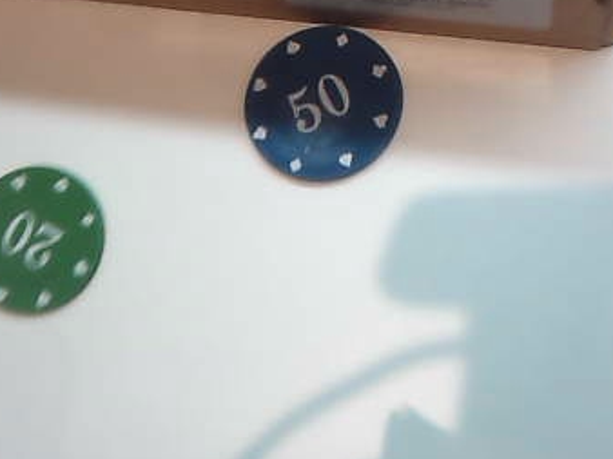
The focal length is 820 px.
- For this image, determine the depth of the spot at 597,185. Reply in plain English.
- The camera is separated from the spot at 597,185 by 17.8 cm.
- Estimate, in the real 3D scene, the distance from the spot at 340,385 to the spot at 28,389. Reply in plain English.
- As the crow flies, the spot at 340,385 to the spot at 28,389 is 7.9 cm.
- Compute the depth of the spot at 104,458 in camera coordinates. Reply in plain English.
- The range from the camera to the spot at 104,458 is 19.9 cm.
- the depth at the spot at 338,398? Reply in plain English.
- The spot at 338,398 lies at roughly 18.7 cm from the camera.
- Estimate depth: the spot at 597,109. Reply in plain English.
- From where the picture was taken, the spot at 597,109 is about 18.0 cm away.
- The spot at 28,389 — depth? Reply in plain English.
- The camera depth at the spot at 28,389 is 20.7 cm.
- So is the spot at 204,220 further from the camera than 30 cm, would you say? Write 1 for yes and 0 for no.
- 0
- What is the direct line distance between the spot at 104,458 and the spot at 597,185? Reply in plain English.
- The spot at 104,458 and the spot at 597,185 sit about 13.0 cm from each other.
